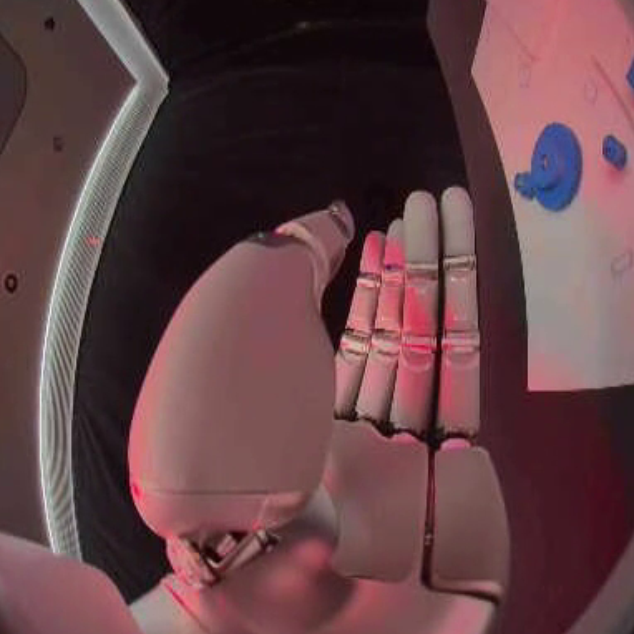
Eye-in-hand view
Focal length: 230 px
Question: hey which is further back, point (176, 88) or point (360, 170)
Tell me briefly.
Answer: Point (176, 88), I'd say.

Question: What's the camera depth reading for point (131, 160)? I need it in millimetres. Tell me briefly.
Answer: Close to 1061 mm.

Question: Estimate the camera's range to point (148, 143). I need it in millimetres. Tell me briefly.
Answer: Looks like 1037 mm.

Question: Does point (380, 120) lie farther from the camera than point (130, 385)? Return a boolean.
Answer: false

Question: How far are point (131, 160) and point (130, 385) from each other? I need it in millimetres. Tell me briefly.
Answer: I get 1212 mm.

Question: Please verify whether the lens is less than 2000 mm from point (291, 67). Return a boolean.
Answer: true

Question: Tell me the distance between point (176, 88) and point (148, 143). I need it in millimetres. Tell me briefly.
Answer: Around 400 mm, point to point.

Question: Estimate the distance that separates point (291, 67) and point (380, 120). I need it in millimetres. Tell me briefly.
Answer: I'd say 547 mm.

